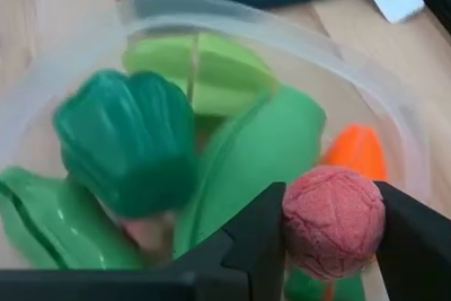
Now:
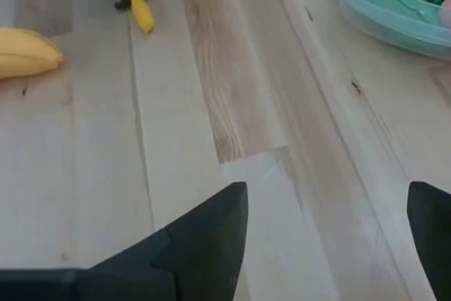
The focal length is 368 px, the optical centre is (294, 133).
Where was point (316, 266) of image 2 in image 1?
out of view
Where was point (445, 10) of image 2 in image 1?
out of view
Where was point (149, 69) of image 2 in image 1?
out of view
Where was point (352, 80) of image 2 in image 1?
out of view
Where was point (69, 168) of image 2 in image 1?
out of view
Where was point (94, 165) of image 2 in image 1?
out of view
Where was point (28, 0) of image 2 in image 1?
out of view
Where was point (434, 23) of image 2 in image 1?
out of view
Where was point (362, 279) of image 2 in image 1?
out of view
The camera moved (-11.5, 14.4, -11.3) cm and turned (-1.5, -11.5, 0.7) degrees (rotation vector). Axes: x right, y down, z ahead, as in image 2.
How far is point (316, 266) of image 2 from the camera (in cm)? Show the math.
Match in image 1: out of view, so can't triangulate
Depth by eye ≈ 19.6 cm
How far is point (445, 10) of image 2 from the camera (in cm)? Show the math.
Match in image 1: out of view, so can't triangulate
Depth by eye ≈ 22.7 cm
